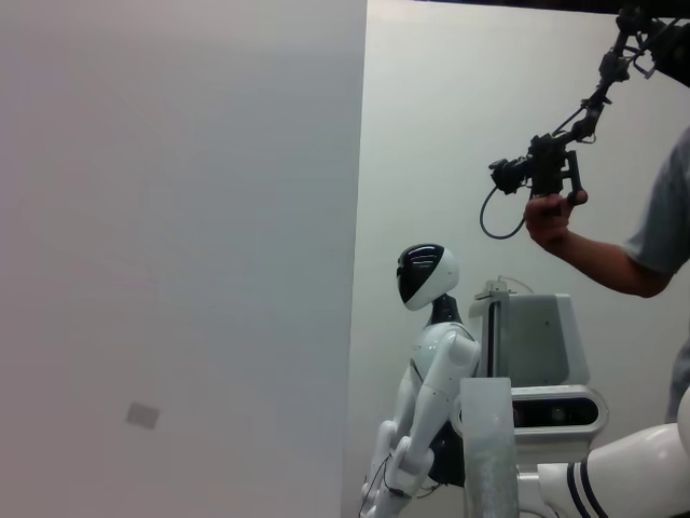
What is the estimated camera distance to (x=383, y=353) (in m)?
2.438

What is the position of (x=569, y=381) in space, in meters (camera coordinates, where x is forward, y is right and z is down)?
(1.844, 0.646, 0.334)

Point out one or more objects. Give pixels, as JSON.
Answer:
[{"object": "handheld teleoperation rig", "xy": [539, 166]}]

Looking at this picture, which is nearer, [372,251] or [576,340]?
[576,340]

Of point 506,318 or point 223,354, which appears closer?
point 223,354

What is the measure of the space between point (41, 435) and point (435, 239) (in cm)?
199.2

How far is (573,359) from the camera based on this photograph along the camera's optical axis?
184.4cm

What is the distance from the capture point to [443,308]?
78.40 inches

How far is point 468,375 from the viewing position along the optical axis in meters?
1.760

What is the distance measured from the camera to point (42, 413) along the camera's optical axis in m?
0.664

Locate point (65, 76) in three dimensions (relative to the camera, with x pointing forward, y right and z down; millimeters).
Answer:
(705, -289, -197)

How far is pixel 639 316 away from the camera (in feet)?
8.333

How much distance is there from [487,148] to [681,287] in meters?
0.918

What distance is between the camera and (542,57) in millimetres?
2640

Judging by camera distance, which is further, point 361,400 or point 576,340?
point 361,400

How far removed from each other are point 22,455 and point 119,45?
434mm

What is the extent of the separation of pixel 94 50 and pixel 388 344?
73.62 inches

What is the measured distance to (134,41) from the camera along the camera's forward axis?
0.711 m
